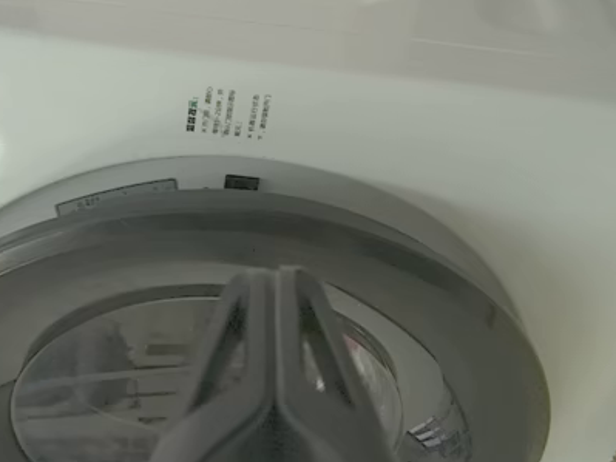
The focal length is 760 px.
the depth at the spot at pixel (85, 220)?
0.416 m

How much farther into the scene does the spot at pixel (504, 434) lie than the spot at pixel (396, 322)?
0.076 m

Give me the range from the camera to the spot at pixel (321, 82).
0.427 m

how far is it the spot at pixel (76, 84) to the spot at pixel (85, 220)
0.076 m

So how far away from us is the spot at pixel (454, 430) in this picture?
0.585 m

